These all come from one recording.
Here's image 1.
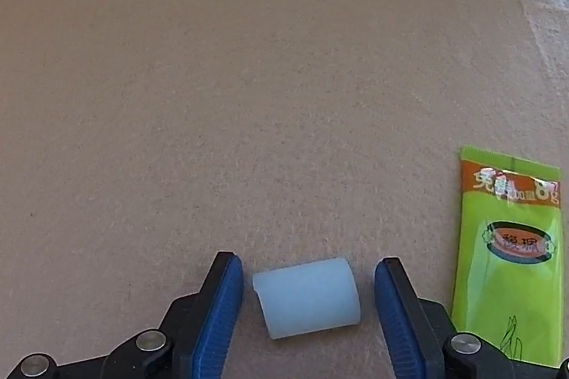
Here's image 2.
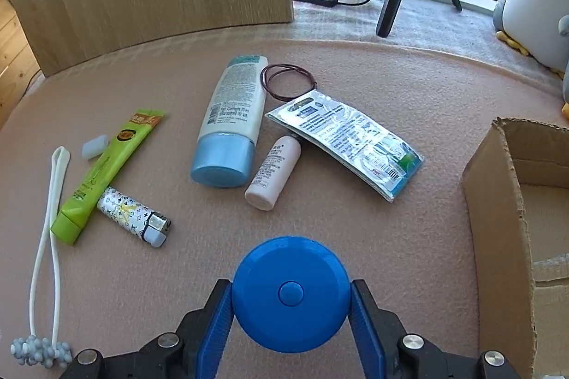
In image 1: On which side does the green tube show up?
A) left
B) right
B)
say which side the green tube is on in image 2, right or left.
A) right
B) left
B)
